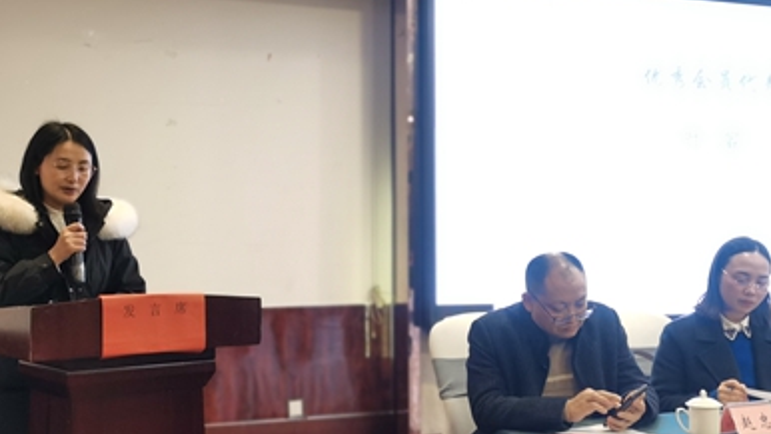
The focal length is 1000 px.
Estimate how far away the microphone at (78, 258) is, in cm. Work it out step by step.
Edges: (71, 204), (76, 298)
Physical size parallel to the image plane ≈ 30.0 cm
Size in the image = √((76 - 71)² + (298 - 204)²) = 94 px
Depth = focal length · physical size / size in the image = 1000 · 30.0 / 94 = 319.1 cm
